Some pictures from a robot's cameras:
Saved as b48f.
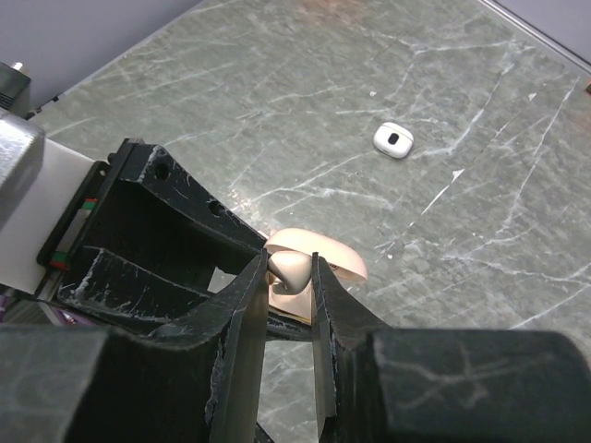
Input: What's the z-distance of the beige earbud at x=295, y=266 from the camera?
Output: 5.8 inches or so.
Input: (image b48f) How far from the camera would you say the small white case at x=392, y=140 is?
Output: Looks like 20.2 inches.
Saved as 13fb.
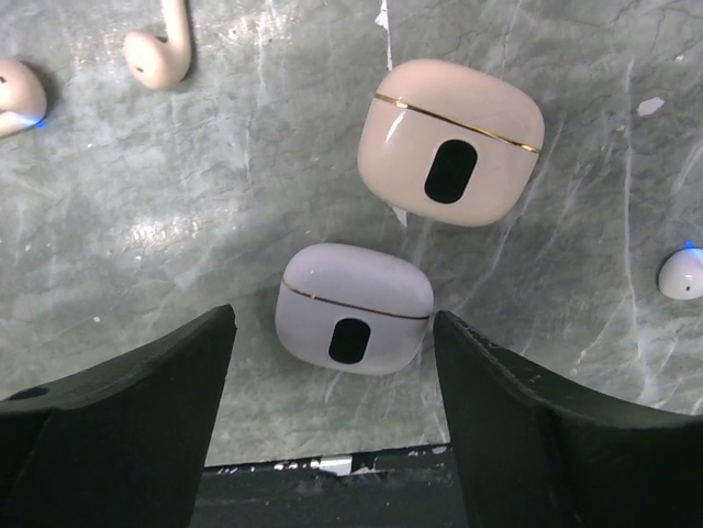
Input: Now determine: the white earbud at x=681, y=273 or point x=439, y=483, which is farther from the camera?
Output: Probably point x=439, y=483.
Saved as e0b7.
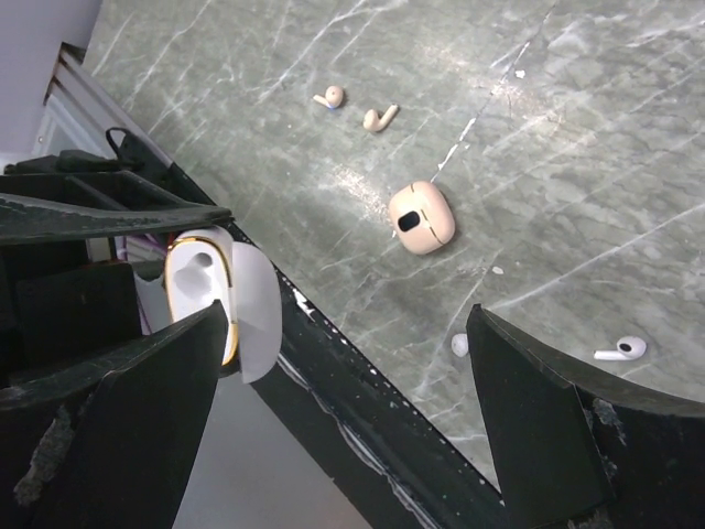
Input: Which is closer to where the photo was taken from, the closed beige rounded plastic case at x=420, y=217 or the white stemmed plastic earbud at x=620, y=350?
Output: The white stemmed plastic earbud, it seems.
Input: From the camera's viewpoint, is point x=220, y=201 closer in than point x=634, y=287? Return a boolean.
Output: false
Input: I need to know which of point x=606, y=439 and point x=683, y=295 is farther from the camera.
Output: That's point x=683, y=295.
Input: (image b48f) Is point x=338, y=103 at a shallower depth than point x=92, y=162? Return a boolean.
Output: false
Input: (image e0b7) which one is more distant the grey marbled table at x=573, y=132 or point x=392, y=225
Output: That would be point x=392, y=225.
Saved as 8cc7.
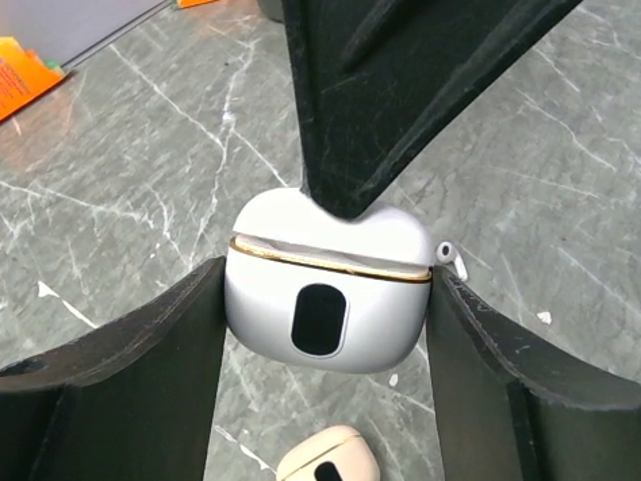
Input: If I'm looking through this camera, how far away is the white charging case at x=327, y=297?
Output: About 5.1 inches.
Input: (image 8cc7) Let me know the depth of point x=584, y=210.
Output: Point x=584, y=210 sits about 15.1 inches away.
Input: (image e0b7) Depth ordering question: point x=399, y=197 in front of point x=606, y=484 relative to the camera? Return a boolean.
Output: false
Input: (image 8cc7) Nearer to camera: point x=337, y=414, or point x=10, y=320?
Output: It looks like point x=337, y=414 is nearer.
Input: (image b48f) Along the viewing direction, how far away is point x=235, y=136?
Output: Somewhere near 21.0 inches.
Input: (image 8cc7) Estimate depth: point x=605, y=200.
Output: About 15.2 inches.
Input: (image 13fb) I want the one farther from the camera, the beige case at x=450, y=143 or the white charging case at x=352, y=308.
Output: That would be the white charging case.
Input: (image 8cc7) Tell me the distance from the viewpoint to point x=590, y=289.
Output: Around 13.5 inches.
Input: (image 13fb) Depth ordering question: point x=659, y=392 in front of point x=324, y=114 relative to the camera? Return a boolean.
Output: false
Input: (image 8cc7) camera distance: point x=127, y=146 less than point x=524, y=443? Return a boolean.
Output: false
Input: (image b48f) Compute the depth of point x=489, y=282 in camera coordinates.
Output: Around 18.5 inches.
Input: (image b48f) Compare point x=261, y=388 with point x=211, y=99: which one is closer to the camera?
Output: Closer: point x=261, y=388
